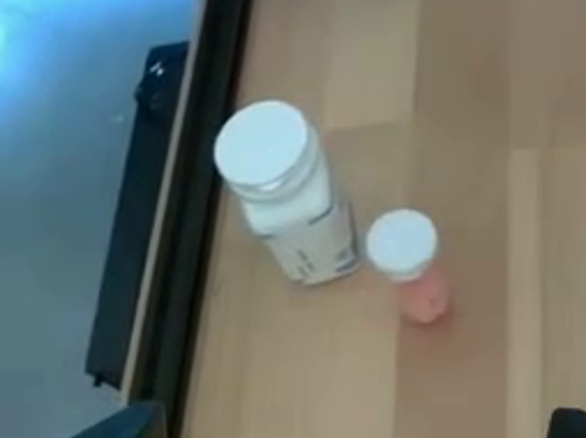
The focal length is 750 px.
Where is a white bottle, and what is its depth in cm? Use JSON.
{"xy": [266, 153], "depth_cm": 29.0}
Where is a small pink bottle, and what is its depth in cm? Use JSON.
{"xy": [404, 233], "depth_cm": 28.2}
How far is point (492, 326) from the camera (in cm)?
32.1
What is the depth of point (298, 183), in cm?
29.3
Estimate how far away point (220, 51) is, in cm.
42.2
